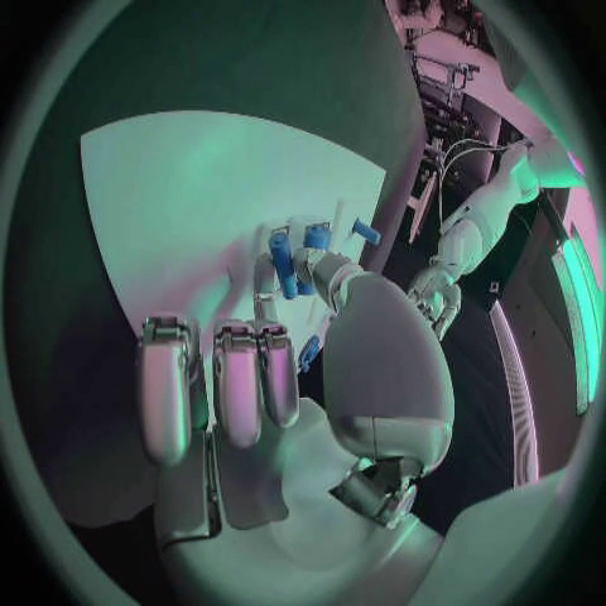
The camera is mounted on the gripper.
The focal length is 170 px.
When you look at this photo, can you tell me which of the two, point <211, 205> or point <345, 160>, is positioned farther away from the camera that took it? Tell me briefly. The farther one is point <345, 160>.
Estimate the distance between the camera and point <390, 150>. Measure in centimeters. Tell me briefly. Estimated at 25.4 centimetres.
How far from the camera would you say point <234, 294> is (centimeters)? Tell me briefly. Roughly 14.7 centimetres from the viewpoint.
Find the distance between point <184, 278> and the camera. Measure in centimeters. Tell me briefly. It's about 10.4 centimetres away.
Camera distance of point <184, 250> (centimeters)? Tell me briefly. I'd say 9.6 centimetres.
How far does the camera sit from point <234, 150> (centimeters)? Tell me briefly. It's roughly 9.0 centimetres from the lens.
